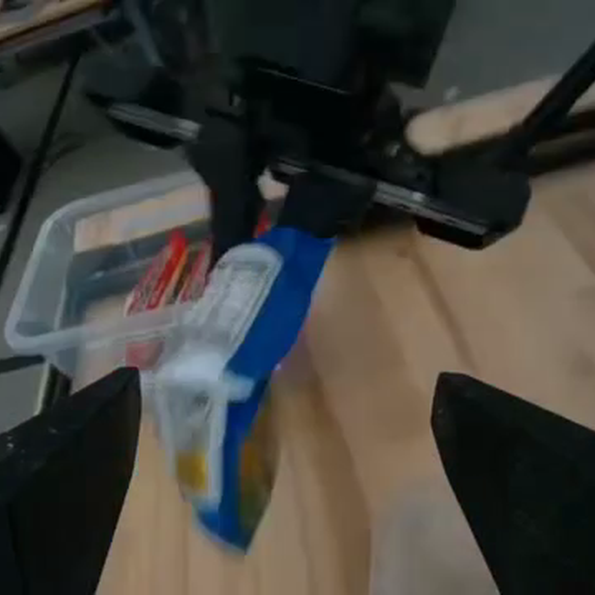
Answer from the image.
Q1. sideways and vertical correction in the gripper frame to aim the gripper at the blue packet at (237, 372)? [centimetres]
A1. left by 1.4 centimeters, down by 3.2 centimeters

